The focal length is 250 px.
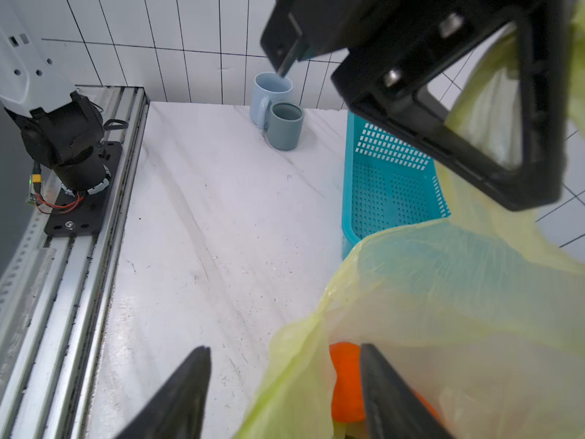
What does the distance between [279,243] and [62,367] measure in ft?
1.008

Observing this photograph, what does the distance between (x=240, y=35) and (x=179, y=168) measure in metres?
0.326

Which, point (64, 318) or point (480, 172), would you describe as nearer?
point (480, 172)

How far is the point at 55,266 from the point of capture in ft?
1.068

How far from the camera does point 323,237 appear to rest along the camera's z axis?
0.441 metres

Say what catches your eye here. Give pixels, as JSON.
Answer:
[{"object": "orange", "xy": [346, 381]}]

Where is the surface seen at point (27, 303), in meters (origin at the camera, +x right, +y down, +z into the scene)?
(-0.336, 0.100, 0.295)

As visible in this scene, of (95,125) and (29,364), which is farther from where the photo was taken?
(95,125)

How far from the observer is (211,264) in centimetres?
37.2

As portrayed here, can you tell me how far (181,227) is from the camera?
39.7 centimetres

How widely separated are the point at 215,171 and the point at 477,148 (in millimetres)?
448

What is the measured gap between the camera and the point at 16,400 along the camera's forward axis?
0.248m

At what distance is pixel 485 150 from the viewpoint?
0.100 metres

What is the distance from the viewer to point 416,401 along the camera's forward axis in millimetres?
66

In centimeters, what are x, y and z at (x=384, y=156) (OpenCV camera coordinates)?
(21.1, -13.6, 57.6)

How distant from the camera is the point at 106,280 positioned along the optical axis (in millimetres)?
331

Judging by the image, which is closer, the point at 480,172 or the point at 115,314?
the point at 480,172
